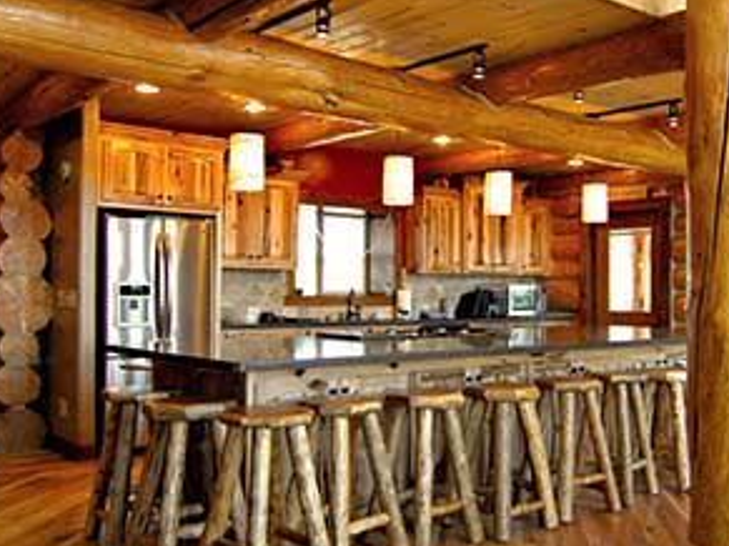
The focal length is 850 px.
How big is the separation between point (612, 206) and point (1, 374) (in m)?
6.02

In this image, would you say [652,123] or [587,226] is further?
[587,226]

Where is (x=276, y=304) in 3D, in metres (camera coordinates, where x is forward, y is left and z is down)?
(7.57, 0.76, 0.28)

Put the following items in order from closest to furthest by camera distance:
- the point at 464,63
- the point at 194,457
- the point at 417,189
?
1. the point at 194,457
2. the point at 464,63
3. the point at 417,189

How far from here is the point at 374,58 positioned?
487 centimetres

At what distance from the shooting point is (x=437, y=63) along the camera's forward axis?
4.88 metres

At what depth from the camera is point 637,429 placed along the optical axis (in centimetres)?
486

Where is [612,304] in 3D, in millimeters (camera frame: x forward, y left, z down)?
(9158, -2740, 345)

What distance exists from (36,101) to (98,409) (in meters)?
2.09

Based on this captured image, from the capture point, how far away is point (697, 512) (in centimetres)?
348

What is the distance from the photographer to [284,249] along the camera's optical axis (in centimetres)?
729

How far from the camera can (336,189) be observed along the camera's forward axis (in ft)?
25.2

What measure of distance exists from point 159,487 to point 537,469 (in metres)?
1.74

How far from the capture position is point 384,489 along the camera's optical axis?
3519mm

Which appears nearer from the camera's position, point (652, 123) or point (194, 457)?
point (194, 457)

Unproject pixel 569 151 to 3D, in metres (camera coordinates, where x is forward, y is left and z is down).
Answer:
(5.83, -1.44, -0.85)

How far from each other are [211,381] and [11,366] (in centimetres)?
309

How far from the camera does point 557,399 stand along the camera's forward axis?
14.1ft

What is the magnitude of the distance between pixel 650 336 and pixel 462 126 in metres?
1.78

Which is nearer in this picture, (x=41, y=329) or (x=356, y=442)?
(x=356, y=442)

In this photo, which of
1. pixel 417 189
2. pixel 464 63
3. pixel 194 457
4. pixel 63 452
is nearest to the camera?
pixel 194 457

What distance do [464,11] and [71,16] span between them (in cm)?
175

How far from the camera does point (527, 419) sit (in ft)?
13.0
